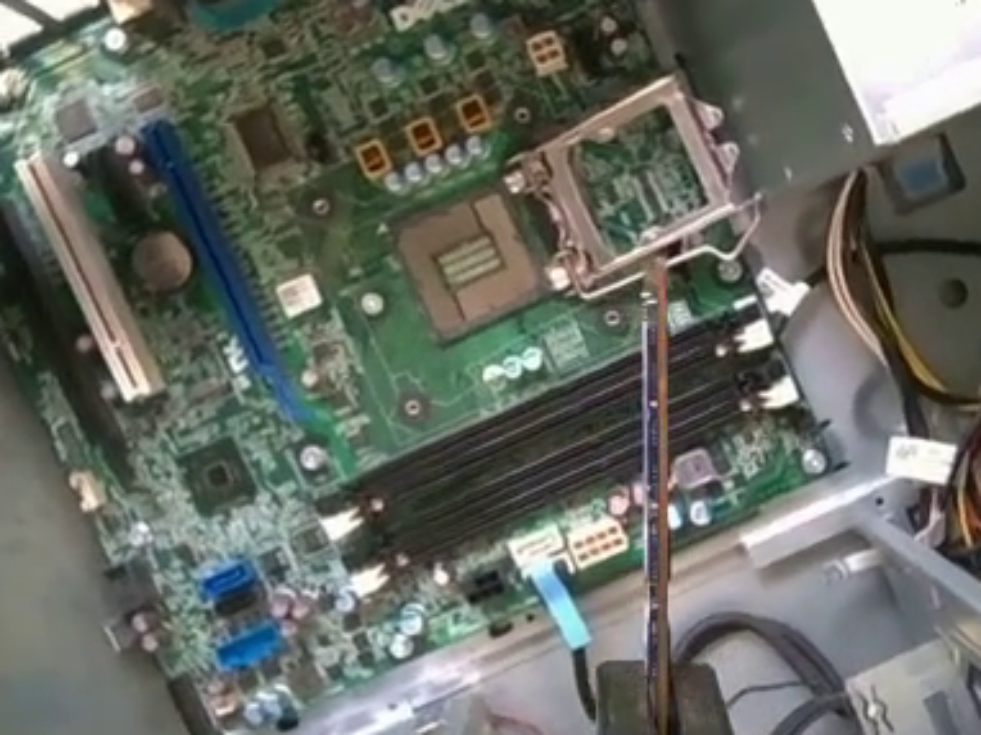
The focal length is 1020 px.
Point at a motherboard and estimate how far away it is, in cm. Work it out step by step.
Pixel: (304, 247)
Endpoints: (52, 432), (736, 152)
Span in the image = sqrt((736 - 52)^2 + (432 - 152)^2) = 739 px
Real span ≈ 24.9 cm
Depth = focal length * real span / span in the image = 1020 * 24.9 / 739 = 34.4 cm
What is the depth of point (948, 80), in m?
0.203
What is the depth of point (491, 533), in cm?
35.1
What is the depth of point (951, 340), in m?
0.359
